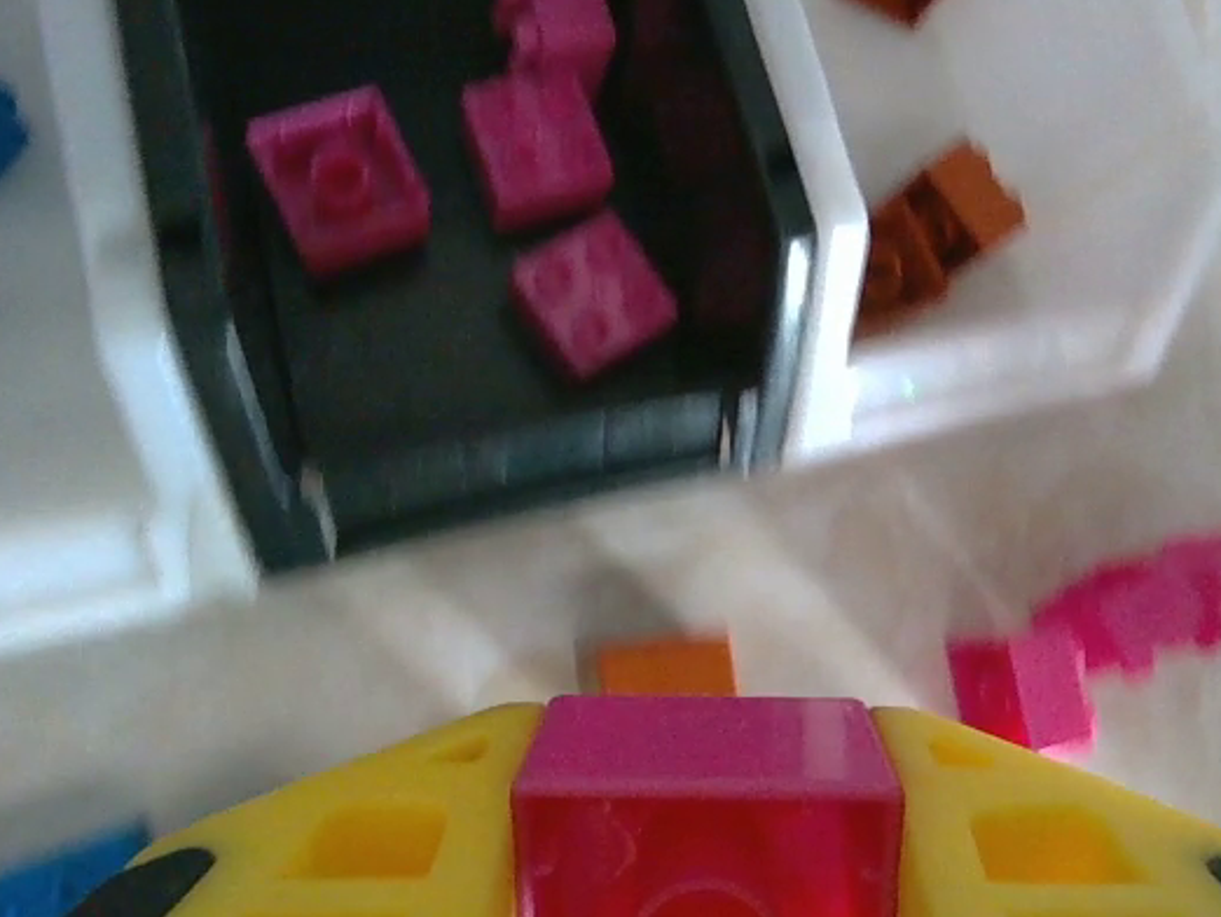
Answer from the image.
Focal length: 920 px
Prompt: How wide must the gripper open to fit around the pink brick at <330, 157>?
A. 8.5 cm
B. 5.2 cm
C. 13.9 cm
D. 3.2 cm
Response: D

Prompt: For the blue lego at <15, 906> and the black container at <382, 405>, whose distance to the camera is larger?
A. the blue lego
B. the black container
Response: B

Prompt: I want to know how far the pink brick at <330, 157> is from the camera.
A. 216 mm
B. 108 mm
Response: A

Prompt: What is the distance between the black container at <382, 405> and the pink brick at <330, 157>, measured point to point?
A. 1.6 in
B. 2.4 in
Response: B

